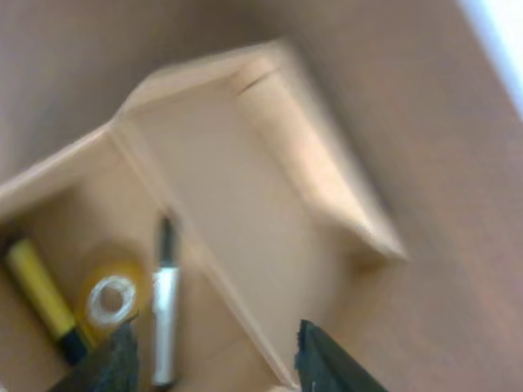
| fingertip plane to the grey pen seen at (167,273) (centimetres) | 18.9 |
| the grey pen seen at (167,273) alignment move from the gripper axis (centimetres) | left by 4.4, then down by 11.1 |
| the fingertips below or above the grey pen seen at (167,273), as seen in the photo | below |
